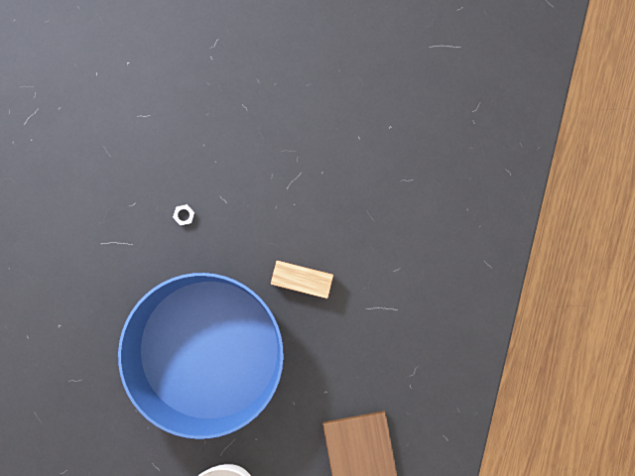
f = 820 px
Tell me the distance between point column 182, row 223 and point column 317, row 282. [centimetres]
13cm

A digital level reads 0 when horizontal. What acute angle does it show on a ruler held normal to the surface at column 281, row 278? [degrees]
90°

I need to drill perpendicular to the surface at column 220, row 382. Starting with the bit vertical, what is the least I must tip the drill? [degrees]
0°

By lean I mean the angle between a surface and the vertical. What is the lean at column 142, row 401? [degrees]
5°

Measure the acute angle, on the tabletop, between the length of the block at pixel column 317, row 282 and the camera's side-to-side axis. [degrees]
14°

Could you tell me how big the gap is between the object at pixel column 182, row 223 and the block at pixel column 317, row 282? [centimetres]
8cm

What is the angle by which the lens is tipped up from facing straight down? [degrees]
3°

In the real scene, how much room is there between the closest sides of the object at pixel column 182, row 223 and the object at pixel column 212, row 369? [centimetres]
5cm

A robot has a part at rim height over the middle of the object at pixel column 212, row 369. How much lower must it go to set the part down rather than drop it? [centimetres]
5cm

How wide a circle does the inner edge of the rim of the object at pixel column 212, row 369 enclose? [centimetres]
13cm

